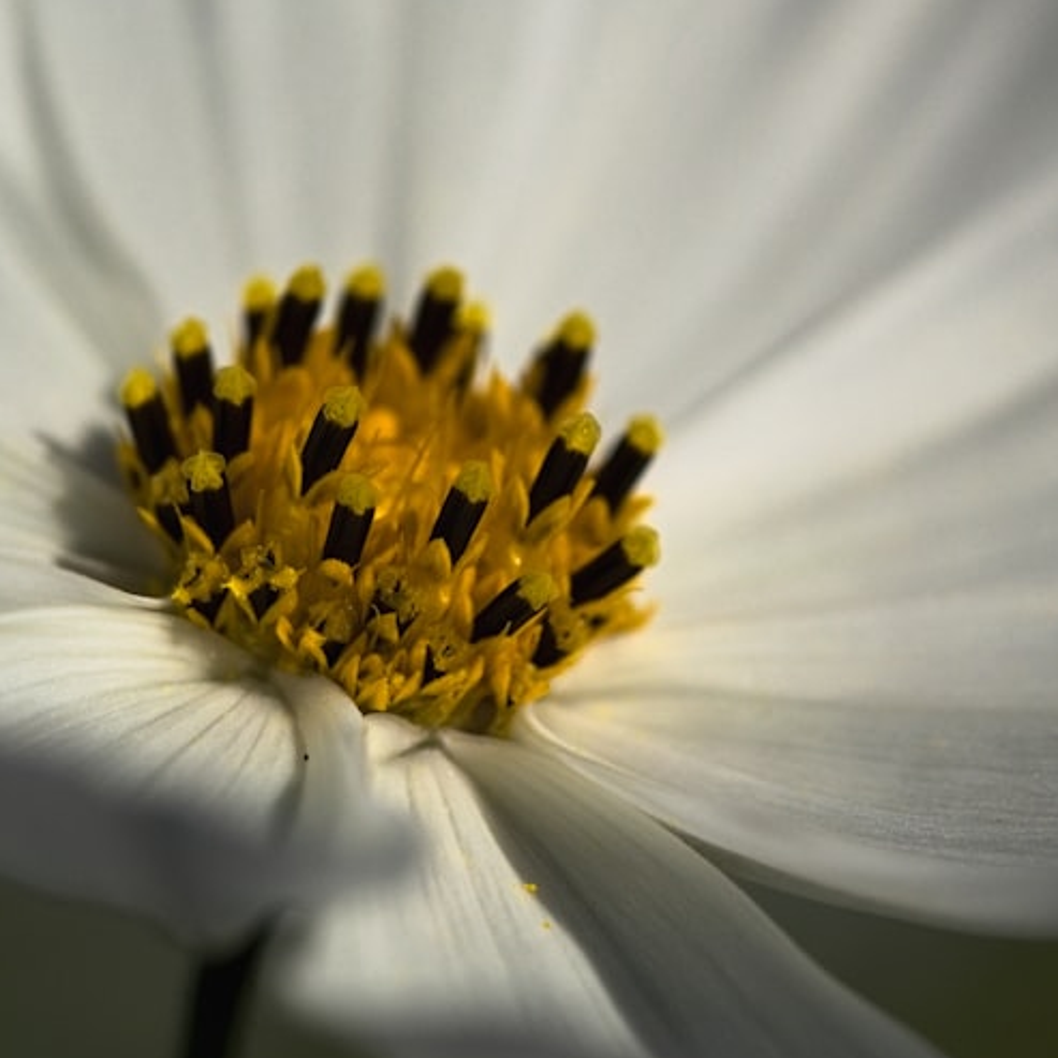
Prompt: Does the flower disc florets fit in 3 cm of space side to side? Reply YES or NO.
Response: YES

